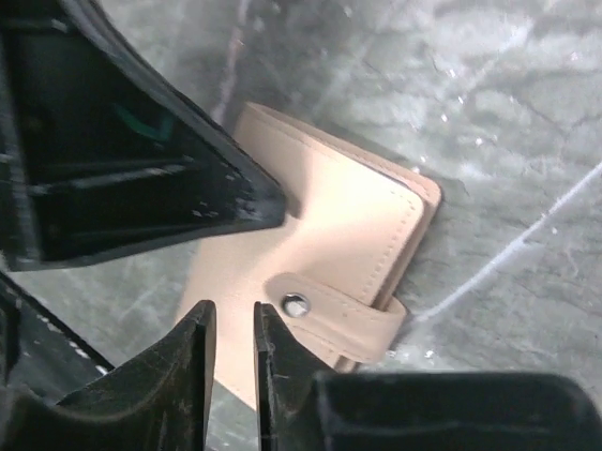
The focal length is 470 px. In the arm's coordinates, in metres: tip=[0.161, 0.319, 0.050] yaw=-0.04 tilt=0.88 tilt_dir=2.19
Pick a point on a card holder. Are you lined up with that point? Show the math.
Card holder: at (318, 267)
Where the gripper would land, going straight down: (280, 293)
Error right in the picture ≈ 0.014 m
Error up in the picture ≈ 0.012 m
Picture right, in the arm's axes = (cos(yaw), sin(yaw)) = (cos(-0.04), sin(-0.04)) = (0.999, -0.040)
Picture up, in the arm's axes = (-sin(yaw), cos(yaw)) = (0.040, 0.999)
Move = error right × picture right + error up × picture up = 0.014 × (0.999, -0.040) + 0.012 × (0.040, 0.999) = (0.014, 0.011) m
New position = tip + move = (0.161, 0.319) + (0.014, 0.011) = (0.175, 0.330) m
Distance to move = √(0.014² + 0.011²) = 0.018 m
Lined up (within 0.02 m)? 0.018 < 0.02, so yes
